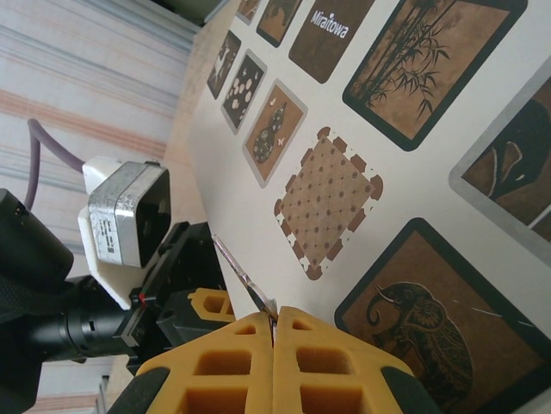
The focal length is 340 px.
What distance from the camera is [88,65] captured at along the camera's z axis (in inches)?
24.61

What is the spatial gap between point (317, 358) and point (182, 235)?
17.4cm

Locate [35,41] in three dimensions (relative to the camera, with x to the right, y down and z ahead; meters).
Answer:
(-0.409, -0.280, 0.578)

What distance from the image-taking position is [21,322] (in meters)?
0.214

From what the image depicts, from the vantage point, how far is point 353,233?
0.096 metres

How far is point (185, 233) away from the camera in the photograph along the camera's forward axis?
0.233 m

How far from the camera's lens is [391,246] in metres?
0.084

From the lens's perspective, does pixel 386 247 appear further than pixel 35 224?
No

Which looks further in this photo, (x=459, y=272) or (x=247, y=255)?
(x=247, y=255)

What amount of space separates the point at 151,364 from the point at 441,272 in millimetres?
62

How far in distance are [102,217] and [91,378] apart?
683mm

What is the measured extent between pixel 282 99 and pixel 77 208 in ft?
2.044

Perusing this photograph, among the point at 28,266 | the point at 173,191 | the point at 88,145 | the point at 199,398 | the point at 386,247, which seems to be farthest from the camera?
the point at 88,145

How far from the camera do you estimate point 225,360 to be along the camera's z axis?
0.241 ft

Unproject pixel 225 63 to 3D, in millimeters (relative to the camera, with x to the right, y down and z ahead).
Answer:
(-31, -91, 219)

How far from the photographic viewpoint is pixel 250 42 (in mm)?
191

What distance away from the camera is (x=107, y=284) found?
0.598 ft
